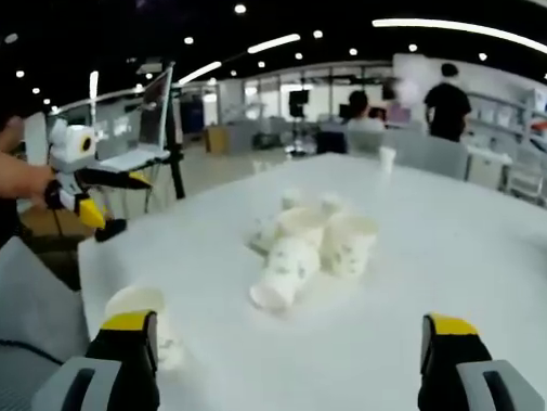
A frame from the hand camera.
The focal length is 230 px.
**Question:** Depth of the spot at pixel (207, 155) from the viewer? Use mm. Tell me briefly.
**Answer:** Looks like 5334 millimetres.

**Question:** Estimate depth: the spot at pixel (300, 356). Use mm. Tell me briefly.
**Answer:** About 206 millimetres from the camera.

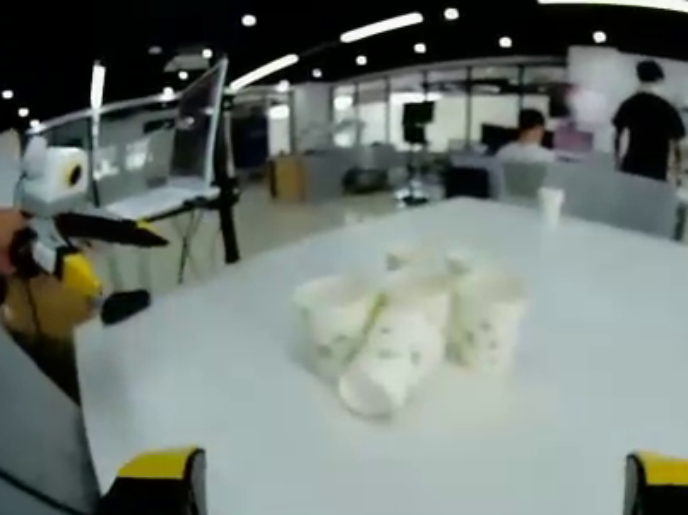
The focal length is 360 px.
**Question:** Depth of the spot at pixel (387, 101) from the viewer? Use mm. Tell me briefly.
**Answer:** Looks like 5301 millimetres.

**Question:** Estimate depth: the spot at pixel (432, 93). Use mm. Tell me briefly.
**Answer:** About 5136 millimetres from the camera.

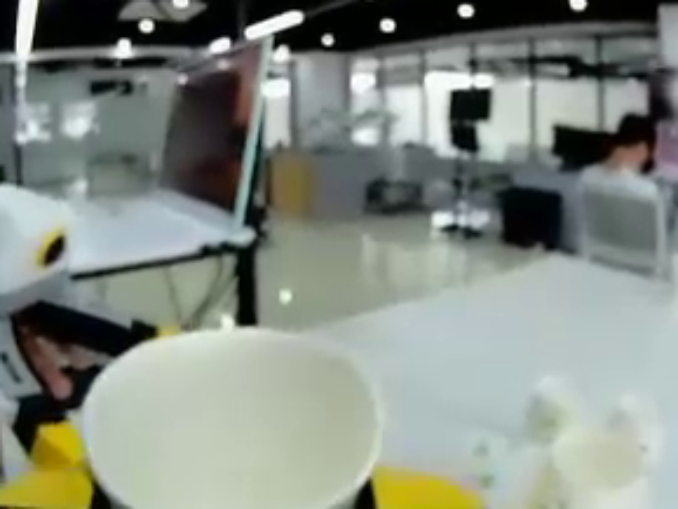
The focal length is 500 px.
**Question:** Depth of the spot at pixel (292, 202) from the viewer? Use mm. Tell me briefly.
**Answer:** Looks like 5400 millimetres.

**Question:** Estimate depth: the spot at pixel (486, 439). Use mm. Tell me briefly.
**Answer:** About 360 millimetres from the camera.

